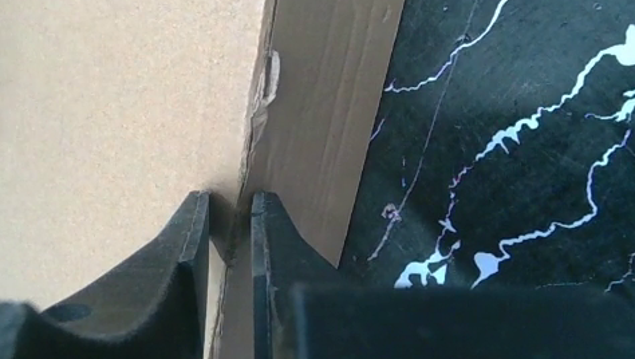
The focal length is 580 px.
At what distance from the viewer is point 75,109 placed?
17.2 centimetres

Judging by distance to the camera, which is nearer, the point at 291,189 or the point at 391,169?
the point at 291,189

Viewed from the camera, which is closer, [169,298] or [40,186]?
[169,298]

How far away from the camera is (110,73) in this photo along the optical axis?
0.520ft

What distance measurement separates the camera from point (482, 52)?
160 mm

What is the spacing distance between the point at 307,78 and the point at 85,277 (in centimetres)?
10.5

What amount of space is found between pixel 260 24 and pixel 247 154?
1.21 inches

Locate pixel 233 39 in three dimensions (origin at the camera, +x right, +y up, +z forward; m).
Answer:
(-0.019, 0.032, 0.130)

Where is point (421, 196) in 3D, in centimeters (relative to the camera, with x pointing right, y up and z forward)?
(3.1, -0.5, 18.1)

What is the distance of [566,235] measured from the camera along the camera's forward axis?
0.519 feet

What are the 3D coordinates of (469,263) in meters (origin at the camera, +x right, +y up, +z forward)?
(0.044, -0.024, 0.176)

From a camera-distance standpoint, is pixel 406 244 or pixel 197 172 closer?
pixel 197 172

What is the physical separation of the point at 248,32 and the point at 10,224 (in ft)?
0.48

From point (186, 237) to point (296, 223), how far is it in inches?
2.53

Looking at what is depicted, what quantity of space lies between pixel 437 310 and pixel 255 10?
4.03 inches

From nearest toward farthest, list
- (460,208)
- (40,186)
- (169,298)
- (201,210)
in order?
(169,298) < (201,210) < (460,208) < (40,186)

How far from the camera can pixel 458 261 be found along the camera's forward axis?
178 mm

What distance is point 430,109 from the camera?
0.17 meters

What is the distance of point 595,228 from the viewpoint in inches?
6.06

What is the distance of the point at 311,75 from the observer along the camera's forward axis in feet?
0.48

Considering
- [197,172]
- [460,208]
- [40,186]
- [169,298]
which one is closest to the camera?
[169,298]

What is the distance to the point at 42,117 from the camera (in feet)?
0.61

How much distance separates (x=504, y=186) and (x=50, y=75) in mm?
142
